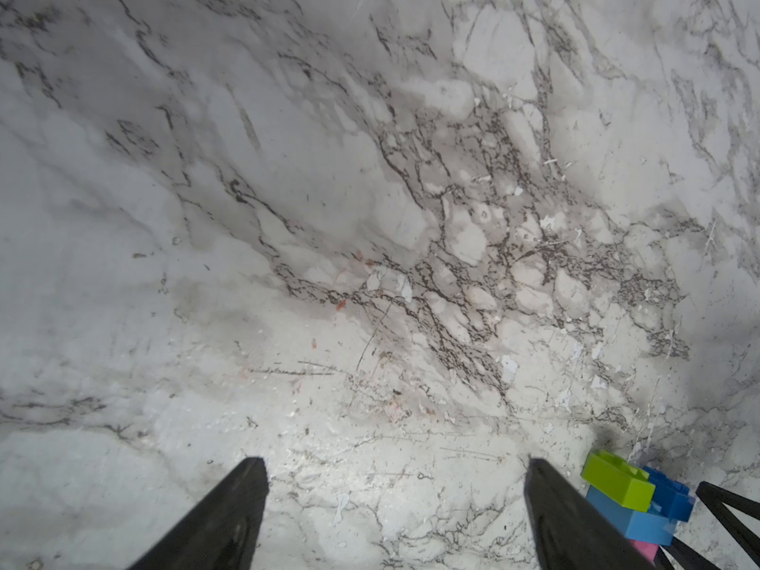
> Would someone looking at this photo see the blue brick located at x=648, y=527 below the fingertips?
Yes.
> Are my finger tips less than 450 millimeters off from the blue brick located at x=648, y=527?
yes
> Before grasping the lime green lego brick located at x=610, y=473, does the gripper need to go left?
no
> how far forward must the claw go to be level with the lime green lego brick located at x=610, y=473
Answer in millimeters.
86 millimeters more.
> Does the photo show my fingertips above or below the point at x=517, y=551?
In the photo, the fingertips are above the point at x=517, y=551.
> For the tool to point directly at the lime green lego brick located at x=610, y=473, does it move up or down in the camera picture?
Down.
